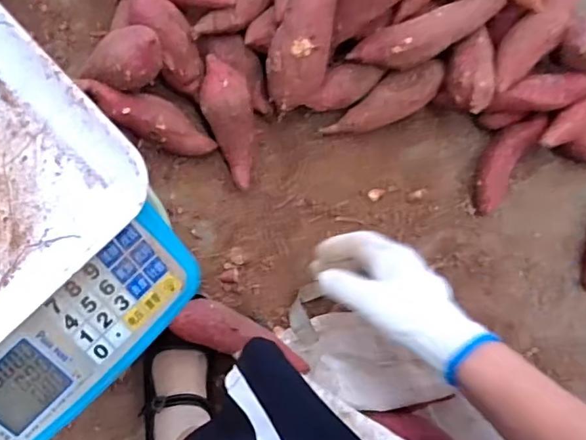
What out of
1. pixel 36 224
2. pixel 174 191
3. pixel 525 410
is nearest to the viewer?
pixel 36 224

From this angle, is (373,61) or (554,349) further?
(554,349)

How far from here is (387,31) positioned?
0.737 metres

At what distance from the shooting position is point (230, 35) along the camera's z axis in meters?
0.710

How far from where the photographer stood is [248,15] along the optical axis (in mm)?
700

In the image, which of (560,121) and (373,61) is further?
(560,121)

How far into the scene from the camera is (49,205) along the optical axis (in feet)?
1.067

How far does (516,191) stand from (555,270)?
151 millimetres

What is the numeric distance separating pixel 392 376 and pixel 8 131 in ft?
1.882

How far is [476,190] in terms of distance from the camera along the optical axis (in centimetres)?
87.2

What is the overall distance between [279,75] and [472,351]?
40.6 centimetres

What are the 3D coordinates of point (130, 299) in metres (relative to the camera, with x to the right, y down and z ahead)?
(-0.122, 0.059, 0.371)

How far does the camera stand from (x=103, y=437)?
63.0 cm

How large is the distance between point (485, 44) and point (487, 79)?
0.051 m

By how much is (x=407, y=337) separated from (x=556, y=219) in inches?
23.34

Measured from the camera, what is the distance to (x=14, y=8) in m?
0.693

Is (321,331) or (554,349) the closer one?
(321,331)

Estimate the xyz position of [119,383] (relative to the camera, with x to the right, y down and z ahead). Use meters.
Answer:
(-0.228, 0.217, 0.636)

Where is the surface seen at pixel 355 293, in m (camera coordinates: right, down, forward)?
(0.050, 0.065, 0.459)

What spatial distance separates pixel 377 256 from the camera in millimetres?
476

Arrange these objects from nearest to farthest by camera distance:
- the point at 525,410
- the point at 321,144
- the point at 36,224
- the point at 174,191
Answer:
the point at 36,224
the point at 525,410
the point at 174,191
the point at 321,144

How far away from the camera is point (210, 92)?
0.684 meters

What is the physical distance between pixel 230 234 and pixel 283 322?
14.5 centimetres
